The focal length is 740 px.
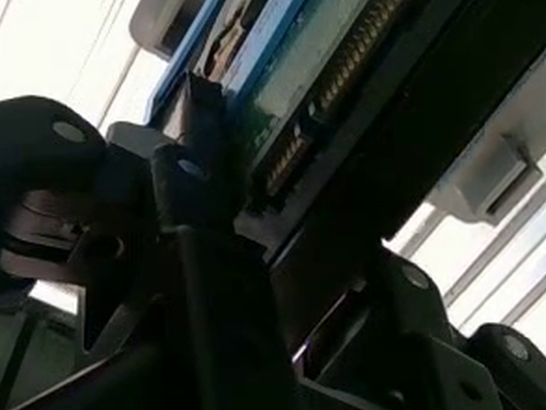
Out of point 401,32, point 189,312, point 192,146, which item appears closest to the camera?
point 189,312

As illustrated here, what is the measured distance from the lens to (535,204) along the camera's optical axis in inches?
15.82

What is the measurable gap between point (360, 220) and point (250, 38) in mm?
60

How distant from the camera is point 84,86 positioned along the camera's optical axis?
0.360 metres

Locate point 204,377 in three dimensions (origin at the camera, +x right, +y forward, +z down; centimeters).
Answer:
(-0.7, 7.6, 1.8)

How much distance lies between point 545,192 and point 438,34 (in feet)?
1.029

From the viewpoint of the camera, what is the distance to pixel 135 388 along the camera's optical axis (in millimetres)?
79

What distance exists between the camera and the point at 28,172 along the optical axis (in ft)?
0.321

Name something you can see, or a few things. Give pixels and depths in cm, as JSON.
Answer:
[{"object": "disk", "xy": [356, 0], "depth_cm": 11.8}]

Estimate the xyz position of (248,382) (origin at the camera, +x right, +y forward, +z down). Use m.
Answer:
(-0.003, 0.078, 0.019)

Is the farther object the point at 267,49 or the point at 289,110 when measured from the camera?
the point at 267,49

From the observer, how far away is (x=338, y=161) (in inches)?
4.64

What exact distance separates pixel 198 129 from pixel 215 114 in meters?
0.013

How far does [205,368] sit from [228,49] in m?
0.114

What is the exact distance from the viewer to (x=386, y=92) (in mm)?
113

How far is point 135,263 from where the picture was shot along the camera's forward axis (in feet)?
0.375

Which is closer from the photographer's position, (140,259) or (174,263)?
(174,263)

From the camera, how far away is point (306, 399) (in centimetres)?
9.1
